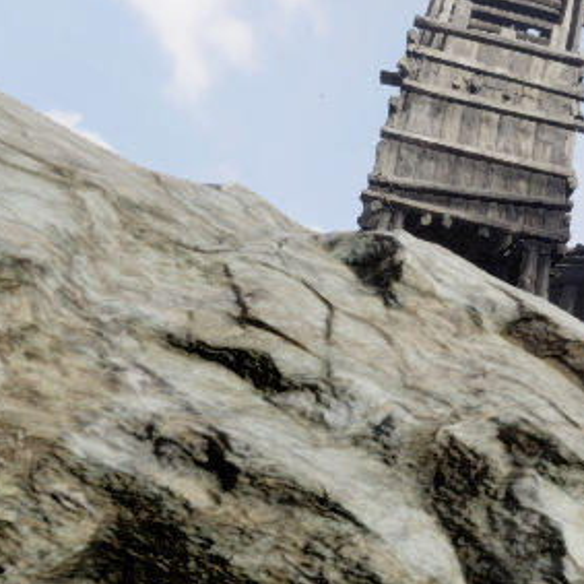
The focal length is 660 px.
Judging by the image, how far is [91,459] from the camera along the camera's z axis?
8.56ft

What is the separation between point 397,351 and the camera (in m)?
3.55

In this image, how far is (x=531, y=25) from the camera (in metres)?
15.3

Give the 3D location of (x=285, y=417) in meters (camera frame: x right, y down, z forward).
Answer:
(-0.02, 0.58, 2.99)

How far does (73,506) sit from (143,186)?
2356mm

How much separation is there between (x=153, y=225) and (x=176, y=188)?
0.77 metres

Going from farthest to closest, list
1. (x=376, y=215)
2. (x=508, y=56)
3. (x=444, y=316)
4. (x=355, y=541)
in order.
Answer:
(x=508, y=56), (x=376, y=215), (x=444, y=316), (x=355, y=541)

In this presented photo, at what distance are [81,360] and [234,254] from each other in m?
1.31

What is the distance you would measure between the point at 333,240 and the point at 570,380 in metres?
1.88

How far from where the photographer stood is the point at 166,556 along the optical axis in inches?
96.5

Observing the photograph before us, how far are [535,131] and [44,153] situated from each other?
1091 centimetres

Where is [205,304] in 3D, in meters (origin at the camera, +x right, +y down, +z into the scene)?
(-0.41, 0.08, 3.42)

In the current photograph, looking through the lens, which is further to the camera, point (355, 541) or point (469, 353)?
point (469, 353)

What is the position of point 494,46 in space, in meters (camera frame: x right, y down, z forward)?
(4.00, -4.70, 13.25)

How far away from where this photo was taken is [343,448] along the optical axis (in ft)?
9.82

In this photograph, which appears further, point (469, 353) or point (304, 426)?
point (469, 353)

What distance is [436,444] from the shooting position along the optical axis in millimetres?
2957

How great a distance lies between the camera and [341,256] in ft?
14.9

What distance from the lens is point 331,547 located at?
2.40 meters

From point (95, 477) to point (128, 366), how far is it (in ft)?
1.84

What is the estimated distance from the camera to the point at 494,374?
11.7ft

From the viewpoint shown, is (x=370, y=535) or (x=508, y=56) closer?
(x=370, y=535)

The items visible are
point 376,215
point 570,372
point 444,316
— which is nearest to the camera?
point 570,372
